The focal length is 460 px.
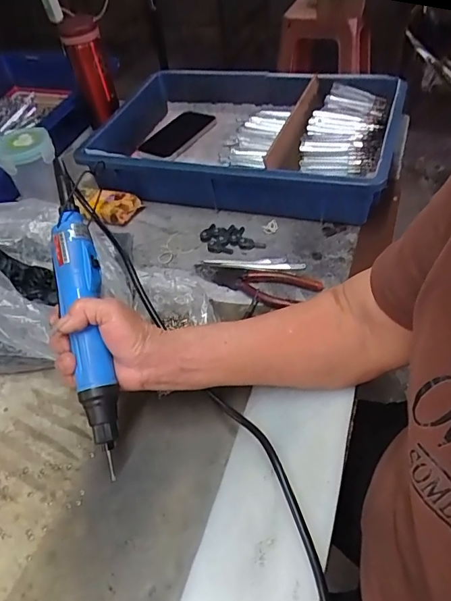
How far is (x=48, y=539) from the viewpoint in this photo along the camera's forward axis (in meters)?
0.38

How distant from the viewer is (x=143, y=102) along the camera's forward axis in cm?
71.5

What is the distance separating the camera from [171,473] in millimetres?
402

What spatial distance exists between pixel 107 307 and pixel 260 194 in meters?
0.28

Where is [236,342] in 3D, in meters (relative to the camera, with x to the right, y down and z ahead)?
(0.010, 0.036, 0.392)

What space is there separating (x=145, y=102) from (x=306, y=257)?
1.259 feet

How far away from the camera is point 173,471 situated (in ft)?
1.32

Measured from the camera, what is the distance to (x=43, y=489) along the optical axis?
404 mm

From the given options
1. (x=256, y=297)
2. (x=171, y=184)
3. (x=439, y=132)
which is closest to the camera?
(x=256, y=297)

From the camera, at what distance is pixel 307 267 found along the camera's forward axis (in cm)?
53.5

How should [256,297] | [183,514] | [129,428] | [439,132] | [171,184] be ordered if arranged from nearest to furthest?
[183,514] → [129,428] → [256,297] → [171,184] → [439,132]

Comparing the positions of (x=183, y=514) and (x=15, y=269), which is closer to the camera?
(x=183, y=514)

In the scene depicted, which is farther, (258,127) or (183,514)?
(258,127)

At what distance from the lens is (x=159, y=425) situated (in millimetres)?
433

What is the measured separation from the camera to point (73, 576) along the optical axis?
355 mm

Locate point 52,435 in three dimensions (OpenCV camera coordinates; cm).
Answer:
(-16.6, 12.9, 43.8)

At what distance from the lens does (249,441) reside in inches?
15.54

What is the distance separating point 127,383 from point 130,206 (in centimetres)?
31.0

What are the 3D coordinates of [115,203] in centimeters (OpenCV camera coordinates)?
(-14.8, -13.0, 61.2)

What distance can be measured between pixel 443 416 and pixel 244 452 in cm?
17.0

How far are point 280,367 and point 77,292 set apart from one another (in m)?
0.19

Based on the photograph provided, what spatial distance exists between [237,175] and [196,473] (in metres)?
0.34

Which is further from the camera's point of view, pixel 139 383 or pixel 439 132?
pixel 439 132
